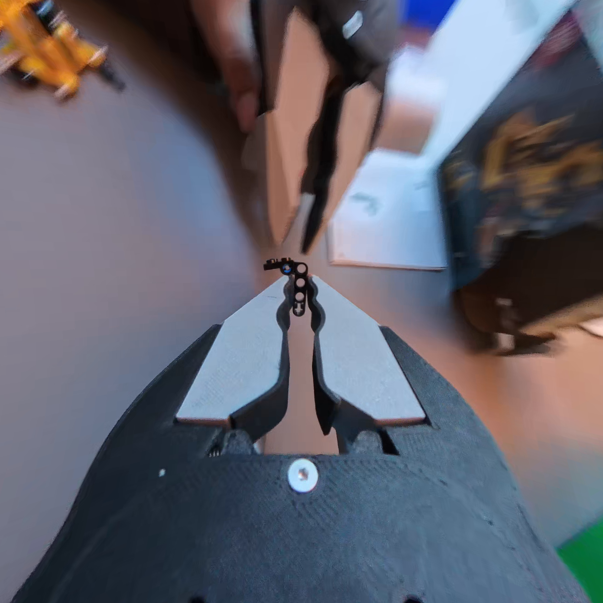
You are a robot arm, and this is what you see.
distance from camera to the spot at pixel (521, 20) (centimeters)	37.8
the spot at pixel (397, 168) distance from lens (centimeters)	24.2
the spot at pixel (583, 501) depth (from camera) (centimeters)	18.9
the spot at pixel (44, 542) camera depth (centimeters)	12.4
